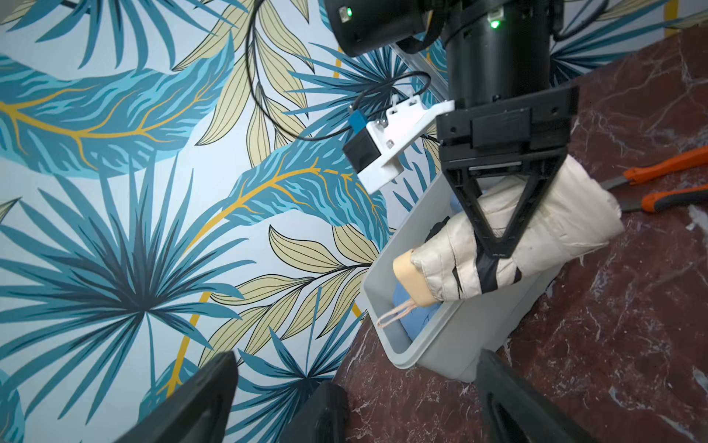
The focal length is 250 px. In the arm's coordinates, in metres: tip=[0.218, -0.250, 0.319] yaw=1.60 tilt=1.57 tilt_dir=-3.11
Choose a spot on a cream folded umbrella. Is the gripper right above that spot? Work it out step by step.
Cream folded umbrella: at (567, 223)
Spot straight below the gripper: below the picture
Error right in the picture ≈ 0.103 m
Error up in the picture ≈ 0.081 m
Picture right, in the arm's axes = (cos(yaw), sin(yaw)) = (cos(1.60), sin(1.60)) = (-0.029, 1.000)
Picture up, in the arm's axes = (-sin(yaw), cos(yaw)) = (-1.000, -0.029)
Move = error right × picture right + error up × picture up = 0.103 × (-0.029, 1.000) + 0.081 × (-1.000, -0.029) = (-0.084, 0.101) m
Goal = tip + move = (0.218, -0.250) + (-0.084, 0.101) = (0.134, -0.149) m
Length of the move = √((-0.084)² + 0.101²) = 0.131 m
Lined up (within 0.02 m)? 0.131 ≥ 0.02, so no
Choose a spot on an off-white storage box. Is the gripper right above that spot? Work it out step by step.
Off-white storage box: at (440, 344)
Spot straight below the gripper: below the picture
Error right in the picture ≈ -0.063 m
Error up in the picture ≈ 0.151 m
Picture right, in the arm's axes = (cos(yaw), sin(yaw)) = (cos(1.60), sin(1.60)) = (-0.029, 1.000)
Picture up, in the arm's axes = (-sin(yaw), cos(yaw)) = (-1.000, -0.029)
Move = error right × picture right + error up × picture up = -0.063 × (-0.029, 1.000) + 0.151 × (-1.000, -0.029) = (-0.149, -0.067) m
Goal = tip + move = (0.218, -0.250) + (-0.149, -0.067) = (0.069, -0.317) m
Length of the move = √((-0.149)² + (-0.067)²) = 0.163 m
Lined up (within 0.02 m)? 0.163 ≥ 0.02, so no
